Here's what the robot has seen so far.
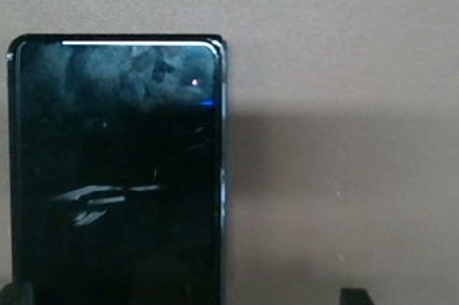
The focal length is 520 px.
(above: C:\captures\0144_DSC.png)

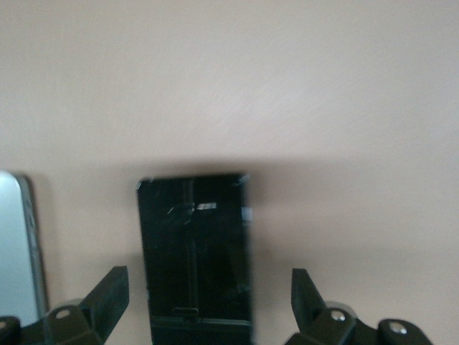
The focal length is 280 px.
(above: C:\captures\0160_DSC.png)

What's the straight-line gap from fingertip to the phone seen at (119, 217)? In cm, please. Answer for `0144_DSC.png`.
3.5 centimetres
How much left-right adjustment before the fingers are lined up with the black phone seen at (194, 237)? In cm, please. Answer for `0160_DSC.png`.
1.3 centimetres left
